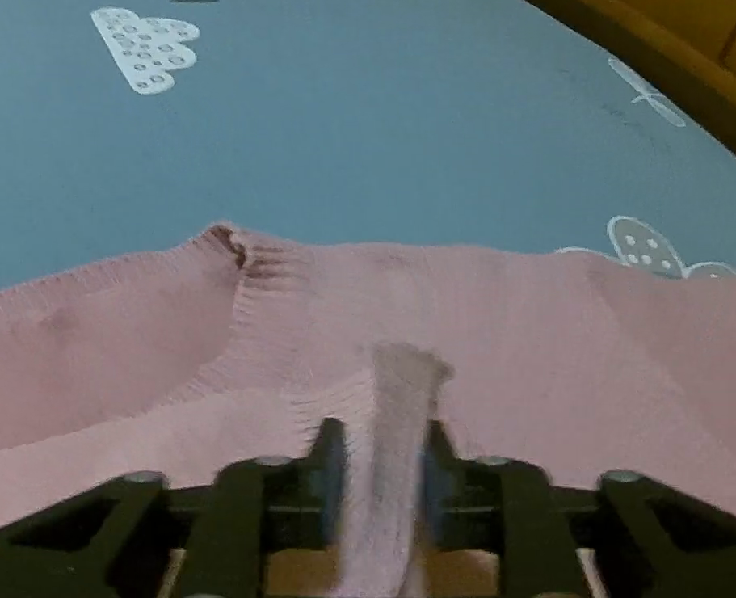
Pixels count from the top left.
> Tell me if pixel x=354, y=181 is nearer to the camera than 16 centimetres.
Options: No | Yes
No
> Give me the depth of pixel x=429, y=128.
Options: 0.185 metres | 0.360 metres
0.360 metres
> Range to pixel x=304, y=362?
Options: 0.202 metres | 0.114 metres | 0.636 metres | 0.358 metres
0.202 metres
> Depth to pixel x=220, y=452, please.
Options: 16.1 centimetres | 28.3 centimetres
16.1 centimetres
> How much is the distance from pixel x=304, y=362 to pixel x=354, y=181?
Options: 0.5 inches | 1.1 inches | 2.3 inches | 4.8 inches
4.8 inches
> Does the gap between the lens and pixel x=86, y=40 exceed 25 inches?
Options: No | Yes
No
